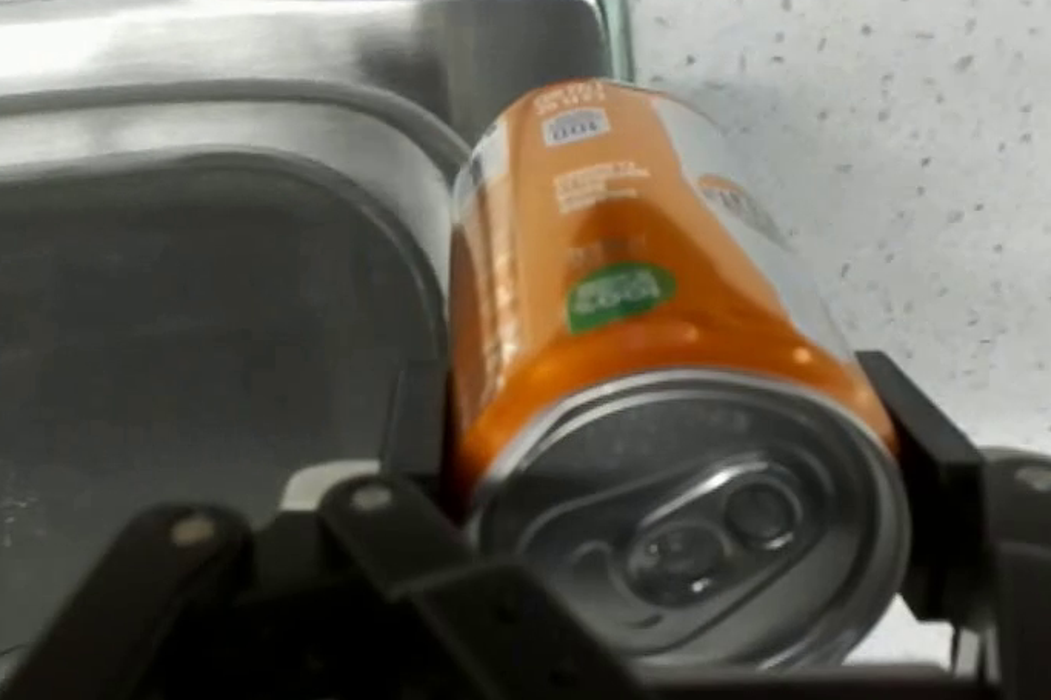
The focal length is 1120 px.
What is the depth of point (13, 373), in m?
0.422
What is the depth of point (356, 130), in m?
0.265
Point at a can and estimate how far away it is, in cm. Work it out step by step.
Position in the image: (673, 434)
Edge pixels: (453, 371), (864, 374)
Apparent size = √((864 - 453)² + (374 - 371)²) = 411 px
Physical size ≈ 5.3 cm
Depth = focal length · physical size / apparent size = 1120 · 5.3 / 411 = 14.4 cm
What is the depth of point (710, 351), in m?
0.132
